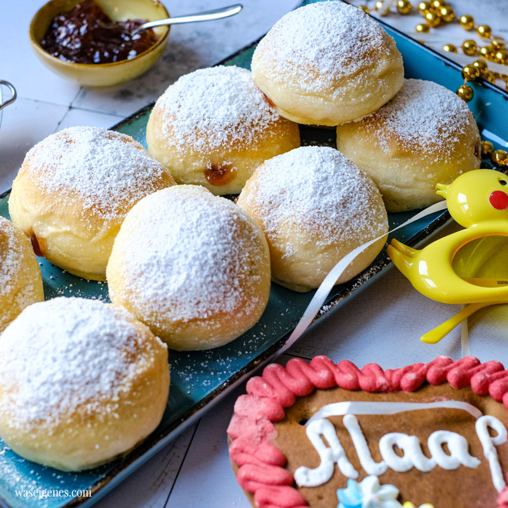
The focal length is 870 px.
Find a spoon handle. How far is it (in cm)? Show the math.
Location: (194, 18)
Edge pixels: (132, 32), (242, 7)
Size in pixels = √((242 − 132)² + (32 − 7)²) = 113 px
Real size ≈ 6.9 cm
Distance from the camera = focal length × real size / size in pixels = 870 × 6.9 / 113 = 53.1 cm
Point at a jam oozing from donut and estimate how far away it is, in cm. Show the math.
Location: (220, 174)
Edge pixels: (204, 175), (235, 173)
Size in pixels = √((235 − 204)² + (175 − 173)²) = 31 px
Real size ≈ 1.5 cm
Distance from the camera = focal length × real size / size in pixels = 870 × 1.5 / 31 = 42.1 cm
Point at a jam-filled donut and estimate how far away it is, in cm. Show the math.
Location: (81, 194)
Edge pixels: (34, 249), (131, 138)
Size in pixels = √((131 − 34)² + (249 − 138)²) = 147 px
Real size ≈ 6.4 cm
Distance from the camera = focal length × real size / size in pixels = 870 × 6.4 / 147 = 37.9 cm
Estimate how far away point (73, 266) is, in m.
0.387
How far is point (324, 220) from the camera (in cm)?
37.6
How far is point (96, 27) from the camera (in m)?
0.494
